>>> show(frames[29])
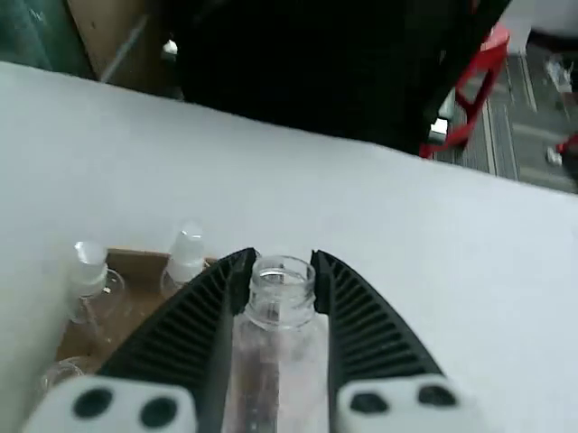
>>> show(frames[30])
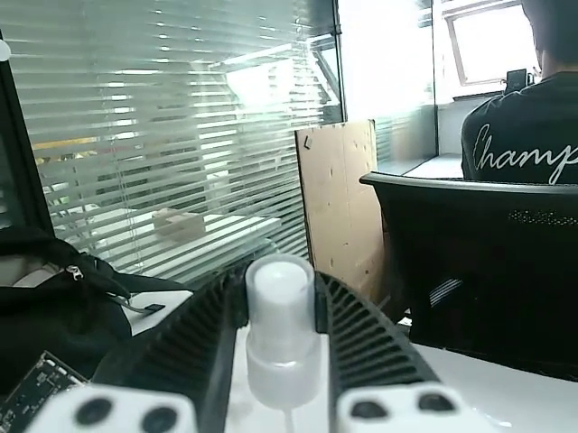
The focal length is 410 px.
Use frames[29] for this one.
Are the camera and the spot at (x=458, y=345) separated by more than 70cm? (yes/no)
No.

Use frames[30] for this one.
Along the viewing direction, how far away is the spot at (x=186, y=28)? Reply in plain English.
The spot at (x=186, y=28) has a depth from the camera of 92.8cm.

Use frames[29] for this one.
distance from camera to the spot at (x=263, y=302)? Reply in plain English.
Relative to the camera, the spot at (x=263, y=302) sits at a depth of 13.5cm.

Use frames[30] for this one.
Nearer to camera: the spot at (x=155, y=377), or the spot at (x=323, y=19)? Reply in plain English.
Comparing the spot at (x=155, y=377) and the spot at (x=323, y=19), the smaller distance from the camera belongs to the spot at (x=155, y=377).

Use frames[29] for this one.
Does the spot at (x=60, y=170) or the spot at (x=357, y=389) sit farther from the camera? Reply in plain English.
From the camera's viewpoint, the farther of the spot at (x=60, y=170) and the spot at (x=357, y=389) is the spot at (x=60, y=170).

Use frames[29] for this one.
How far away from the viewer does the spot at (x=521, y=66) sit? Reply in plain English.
The spot at (x=521, y=66) sits 198.5cm from the camera.

